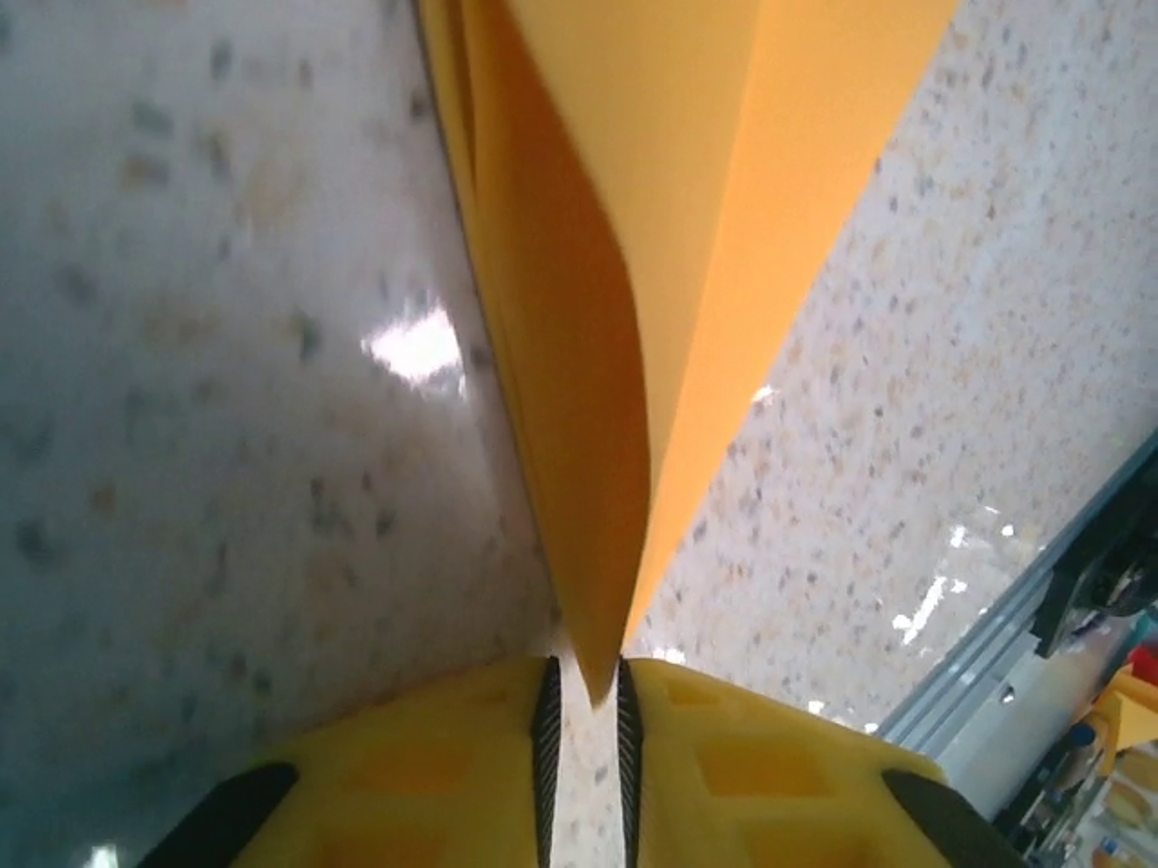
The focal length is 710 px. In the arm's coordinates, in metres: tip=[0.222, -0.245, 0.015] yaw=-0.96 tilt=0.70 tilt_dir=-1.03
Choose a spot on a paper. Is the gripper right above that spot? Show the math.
Paper: pixel (616, 272)
Spot straight below the gripper: (581, 684)
Error right in the image ≈ 0.005 m
Error up in the image ≈ 0.055 m
Image right, in the arm's axes = (cos(yaw), sin(yaw)) = (cos(-0.96), sin(-0.96)) = (0.574, -0.819)
Image up, in the arm's axes = (-sin(yaw), cos(yaw)) = (0.819, 0.574)
Move = error right × image right + error up × image up = 0.005 × (0.574, -0.819) + 0.055 × (0.819, 0.574) = (0.048, 0.027) m
Goal = tip + move = (0.222, -0.245) + (0.048, 0.027) = (0.270, -0.218) m
Length of the move = √(0.048² + 0.027²) = 0.055 m
Lined up (within 0.02 m)? 0.055 ≥ 0.02, so no
